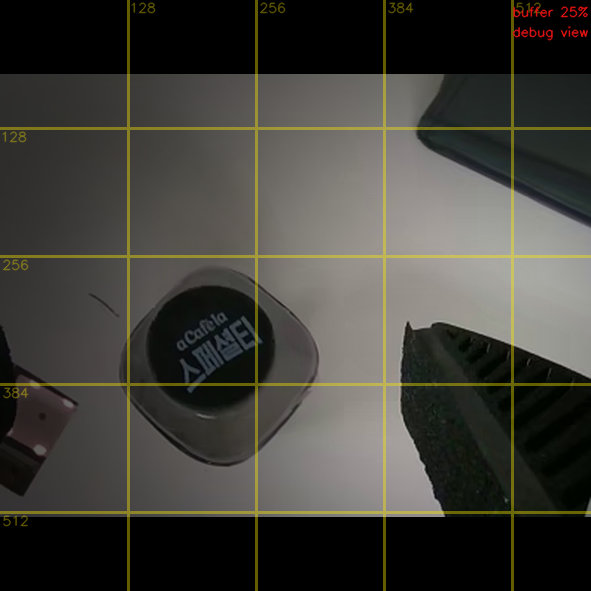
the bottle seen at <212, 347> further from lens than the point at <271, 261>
nope
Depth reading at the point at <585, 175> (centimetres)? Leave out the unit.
34
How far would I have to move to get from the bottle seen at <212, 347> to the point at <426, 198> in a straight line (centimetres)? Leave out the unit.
23
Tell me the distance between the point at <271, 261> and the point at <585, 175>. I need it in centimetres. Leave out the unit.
18
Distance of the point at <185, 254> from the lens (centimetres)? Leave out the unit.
35
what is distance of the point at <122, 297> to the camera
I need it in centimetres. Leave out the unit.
34
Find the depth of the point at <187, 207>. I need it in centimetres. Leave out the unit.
35
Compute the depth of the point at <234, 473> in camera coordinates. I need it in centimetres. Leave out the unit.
32
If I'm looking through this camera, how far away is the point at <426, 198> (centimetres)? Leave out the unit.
37
